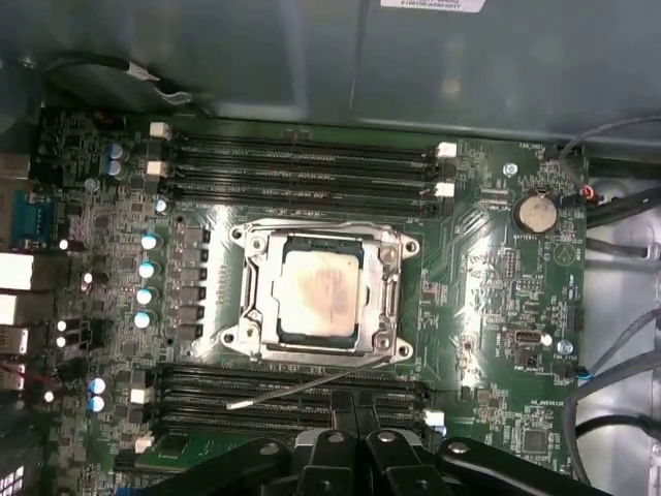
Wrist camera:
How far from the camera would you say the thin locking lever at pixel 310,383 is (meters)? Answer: 0.217m
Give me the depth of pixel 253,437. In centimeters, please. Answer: 21.4cm
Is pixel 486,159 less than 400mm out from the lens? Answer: yes
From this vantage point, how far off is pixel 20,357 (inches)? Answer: 8.1in
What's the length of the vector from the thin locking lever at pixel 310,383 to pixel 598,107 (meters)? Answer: 0.190m
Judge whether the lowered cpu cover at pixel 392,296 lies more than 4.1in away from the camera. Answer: yes
